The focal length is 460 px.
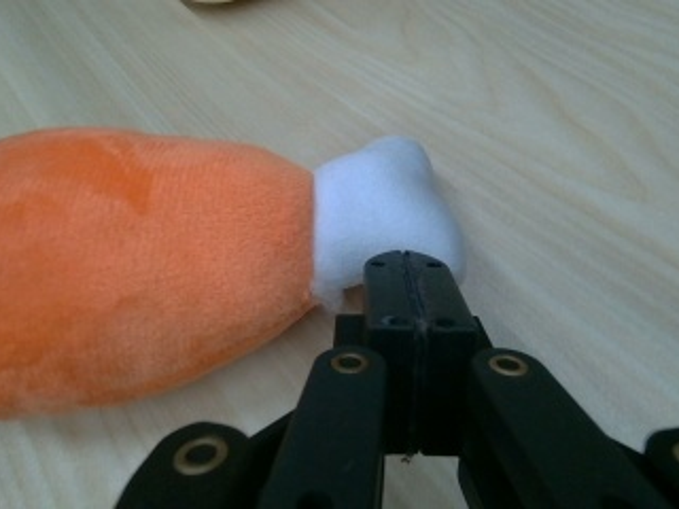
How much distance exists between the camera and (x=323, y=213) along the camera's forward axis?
10.1cm

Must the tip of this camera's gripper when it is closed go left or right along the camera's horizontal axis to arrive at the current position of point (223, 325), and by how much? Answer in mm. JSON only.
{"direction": "left", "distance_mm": 40}

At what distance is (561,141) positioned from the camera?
15.2cm

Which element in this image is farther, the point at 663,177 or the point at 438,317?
the point at 663,177

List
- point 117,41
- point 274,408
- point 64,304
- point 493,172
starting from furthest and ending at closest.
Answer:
point 117,41
point 493,172
point 274,408
point 64,304

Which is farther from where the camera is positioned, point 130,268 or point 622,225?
point 622,225

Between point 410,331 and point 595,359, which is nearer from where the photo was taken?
point 410,331

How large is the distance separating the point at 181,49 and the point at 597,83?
16.7 cm

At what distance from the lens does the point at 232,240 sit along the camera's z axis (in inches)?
4.38

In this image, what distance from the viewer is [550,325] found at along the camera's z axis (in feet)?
0.41

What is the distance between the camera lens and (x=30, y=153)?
0.11m

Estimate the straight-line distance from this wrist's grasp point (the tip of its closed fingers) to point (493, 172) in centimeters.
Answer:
6.3

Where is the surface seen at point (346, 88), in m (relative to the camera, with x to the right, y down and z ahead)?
(0.003, -0.064, 0.176)

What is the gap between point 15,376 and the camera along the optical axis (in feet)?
0.32

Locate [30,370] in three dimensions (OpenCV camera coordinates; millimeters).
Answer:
(-65, 24, 99)

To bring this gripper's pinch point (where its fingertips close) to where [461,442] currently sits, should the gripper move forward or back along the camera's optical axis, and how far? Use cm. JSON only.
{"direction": "back", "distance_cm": 3.8}

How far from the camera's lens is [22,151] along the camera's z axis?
10.7 cm

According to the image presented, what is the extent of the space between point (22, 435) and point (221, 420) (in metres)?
0.06

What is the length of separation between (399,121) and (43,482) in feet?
0.50

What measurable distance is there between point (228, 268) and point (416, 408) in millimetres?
57

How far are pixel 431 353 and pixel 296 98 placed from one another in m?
0.13

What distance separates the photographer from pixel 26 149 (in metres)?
0.11

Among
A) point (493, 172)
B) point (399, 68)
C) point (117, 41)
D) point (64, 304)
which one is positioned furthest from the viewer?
point (117, 41)

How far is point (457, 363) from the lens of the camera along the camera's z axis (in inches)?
2.88

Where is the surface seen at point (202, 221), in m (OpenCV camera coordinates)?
(-0.032, -0.008, 0.111)

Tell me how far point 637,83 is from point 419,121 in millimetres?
80

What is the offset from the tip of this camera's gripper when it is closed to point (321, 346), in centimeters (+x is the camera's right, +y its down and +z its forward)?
(-1.8, 1.9, 1.6)
